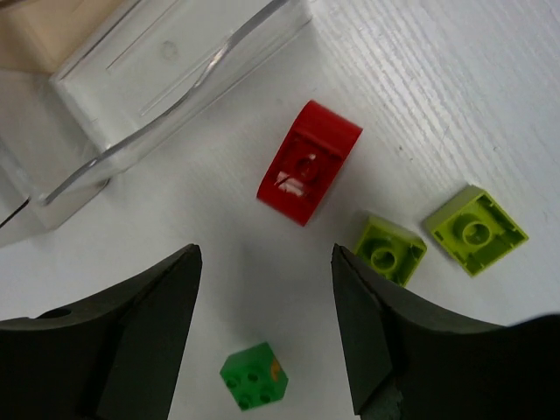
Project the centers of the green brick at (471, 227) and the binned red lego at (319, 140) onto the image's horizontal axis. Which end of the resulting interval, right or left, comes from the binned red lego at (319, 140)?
left
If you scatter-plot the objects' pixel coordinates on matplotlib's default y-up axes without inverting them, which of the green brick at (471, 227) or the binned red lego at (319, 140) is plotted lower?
the binned red lego
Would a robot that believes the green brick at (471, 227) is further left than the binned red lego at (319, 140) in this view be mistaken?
yes
